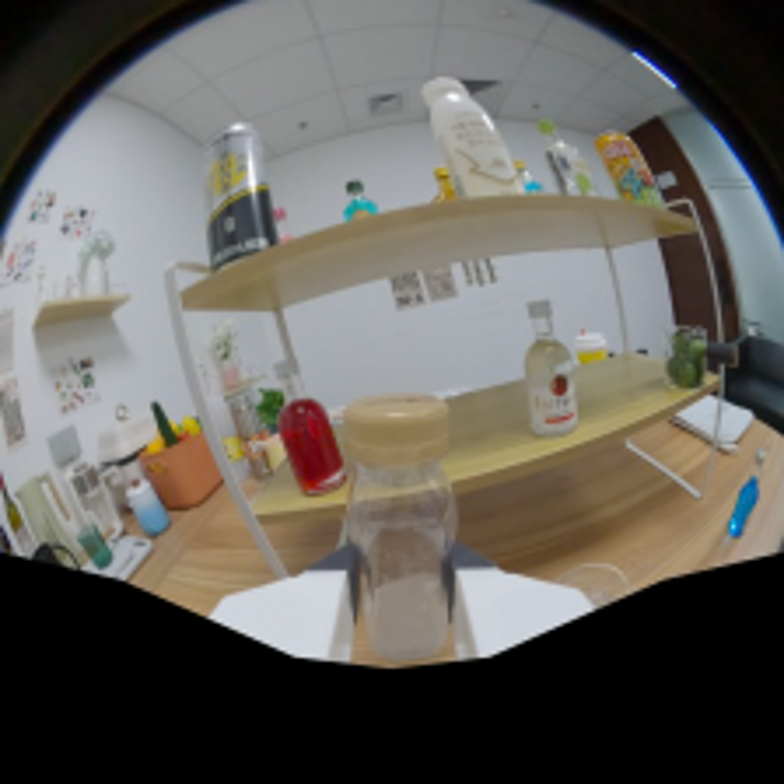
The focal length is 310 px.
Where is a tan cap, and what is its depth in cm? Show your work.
Pixel: (383, 432)
Edge pixels: (344, 430), (446, 430)
Apparent size = 446 - 344 = 102 px
Physical size ≈ 2.9 cm
Distance from the camera = focal length * physical size / apparent size = 310 * 2.9 / 102 = 8.8 cm
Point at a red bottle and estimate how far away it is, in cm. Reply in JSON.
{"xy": [302, 421], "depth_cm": 20.3}
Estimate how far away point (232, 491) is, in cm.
19.3
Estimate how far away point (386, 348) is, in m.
2.01
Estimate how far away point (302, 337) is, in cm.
200.5
